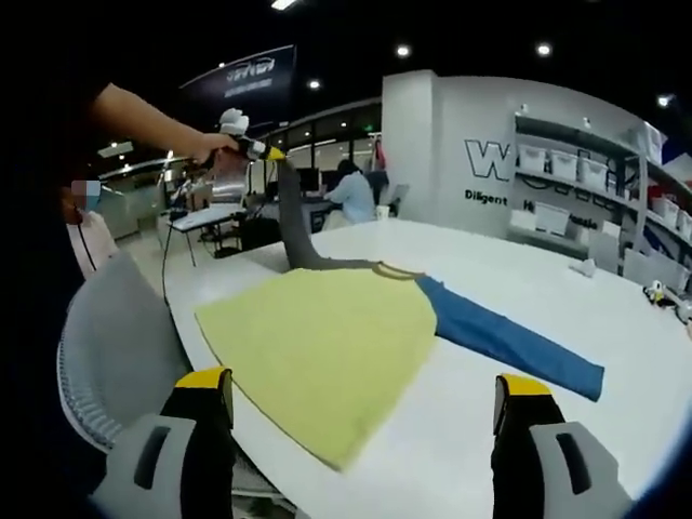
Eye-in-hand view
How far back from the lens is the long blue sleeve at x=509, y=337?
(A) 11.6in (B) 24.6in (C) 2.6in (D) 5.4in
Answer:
A
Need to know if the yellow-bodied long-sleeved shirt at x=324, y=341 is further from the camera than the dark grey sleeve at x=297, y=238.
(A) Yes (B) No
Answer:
B
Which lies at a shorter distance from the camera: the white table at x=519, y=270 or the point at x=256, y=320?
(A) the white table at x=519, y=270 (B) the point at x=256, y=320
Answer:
B
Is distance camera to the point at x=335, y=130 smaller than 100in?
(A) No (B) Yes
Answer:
A
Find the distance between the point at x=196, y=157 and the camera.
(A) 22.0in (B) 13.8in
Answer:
B
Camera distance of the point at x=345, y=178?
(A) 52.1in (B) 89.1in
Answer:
B
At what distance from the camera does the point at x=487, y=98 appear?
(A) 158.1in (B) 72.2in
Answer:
B
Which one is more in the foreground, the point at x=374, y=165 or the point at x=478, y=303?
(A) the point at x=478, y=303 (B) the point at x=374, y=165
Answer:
A
